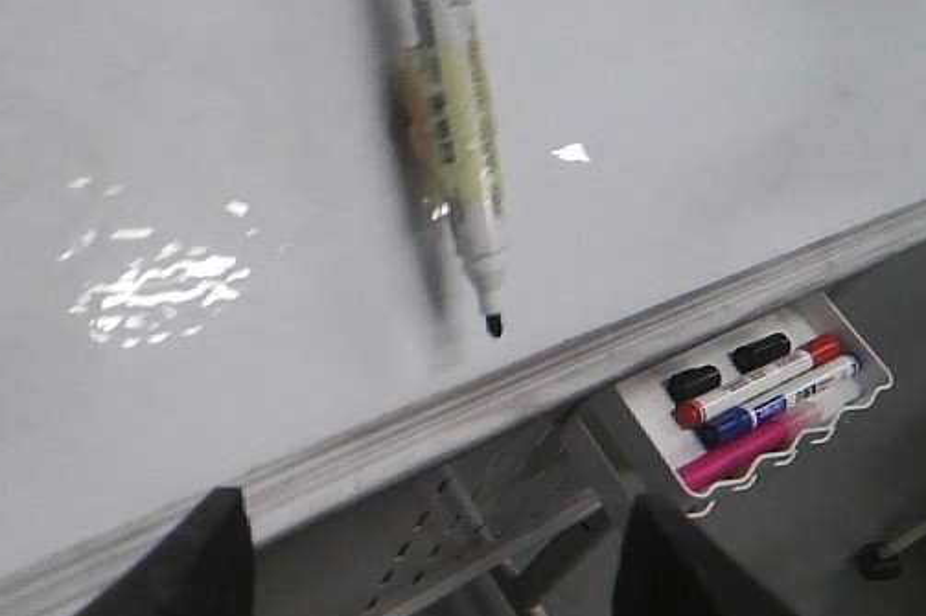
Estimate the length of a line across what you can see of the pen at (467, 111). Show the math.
True size ~ 1.8 cm
Edges: (430, 118), (492, 108)
Size in pixels = sqrt((492 - 430)**2 + (118 - 108)**2) = 63 px
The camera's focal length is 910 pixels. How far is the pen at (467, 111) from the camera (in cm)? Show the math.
Depth = focal length * true size / size in pixels = 910 * 1.8 / 63 = 26.0 cm
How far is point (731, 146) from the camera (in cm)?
34.3
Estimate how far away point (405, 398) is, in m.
0.27
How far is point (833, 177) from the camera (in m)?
0.39
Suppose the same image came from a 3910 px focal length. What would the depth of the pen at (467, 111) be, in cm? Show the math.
Depth = focal length * true size / size in pixels = 3910 * 1.8 / 63 = 111.7 cm
